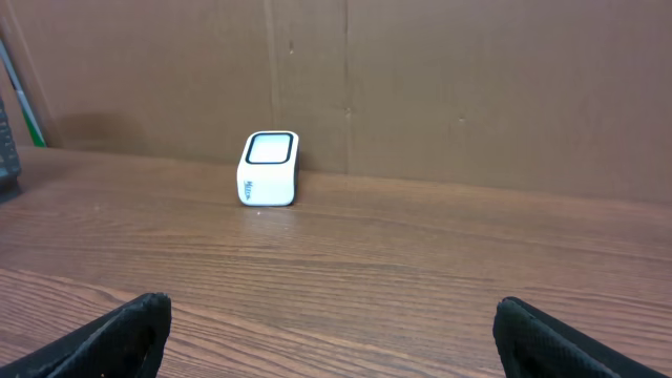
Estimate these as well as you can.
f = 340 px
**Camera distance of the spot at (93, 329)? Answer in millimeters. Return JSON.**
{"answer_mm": 70}

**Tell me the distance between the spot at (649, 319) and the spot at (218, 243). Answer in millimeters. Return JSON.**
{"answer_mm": 477}

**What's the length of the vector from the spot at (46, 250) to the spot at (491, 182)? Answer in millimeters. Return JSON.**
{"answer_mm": 678}

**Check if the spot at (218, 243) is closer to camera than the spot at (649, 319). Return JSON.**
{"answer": false}

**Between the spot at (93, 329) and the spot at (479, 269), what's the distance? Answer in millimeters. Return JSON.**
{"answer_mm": 398}

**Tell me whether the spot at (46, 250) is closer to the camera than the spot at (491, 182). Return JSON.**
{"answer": true}

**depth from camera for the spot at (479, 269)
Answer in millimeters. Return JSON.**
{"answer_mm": 395}

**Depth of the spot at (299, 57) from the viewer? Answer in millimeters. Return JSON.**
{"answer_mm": 598}

